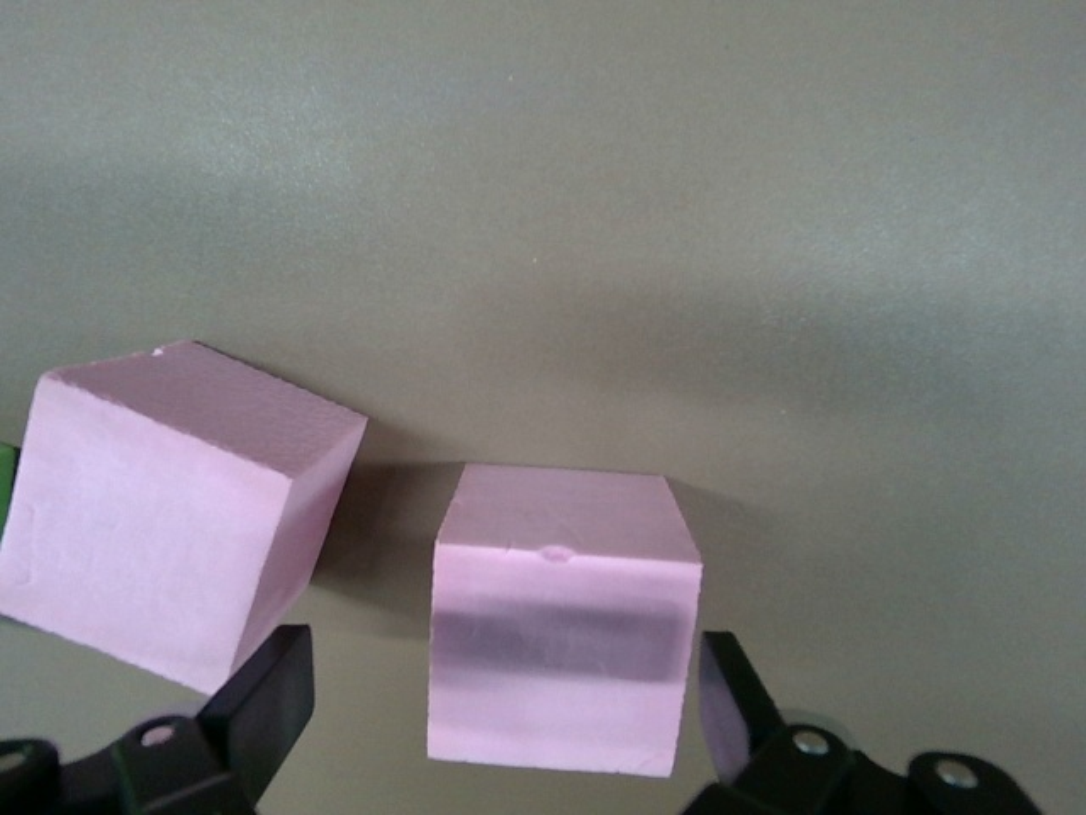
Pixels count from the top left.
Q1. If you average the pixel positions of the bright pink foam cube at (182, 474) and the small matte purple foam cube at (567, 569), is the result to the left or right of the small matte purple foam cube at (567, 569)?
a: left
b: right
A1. a: left

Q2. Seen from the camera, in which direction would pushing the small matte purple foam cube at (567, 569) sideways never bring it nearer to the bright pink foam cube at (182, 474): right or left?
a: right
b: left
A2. a: right

